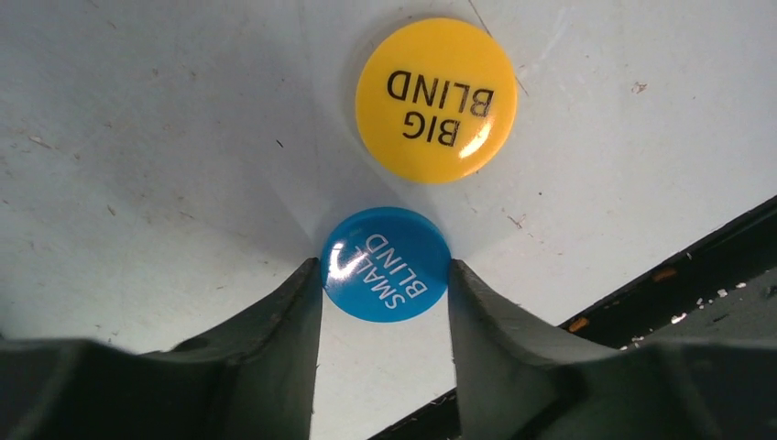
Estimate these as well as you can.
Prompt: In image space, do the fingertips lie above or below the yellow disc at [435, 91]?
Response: Below

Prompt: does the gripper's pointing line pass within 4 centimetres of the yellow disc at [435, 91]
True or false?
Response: False

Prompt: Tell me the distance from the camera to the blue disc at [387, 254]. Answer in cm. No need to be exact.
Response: 14 centimetres

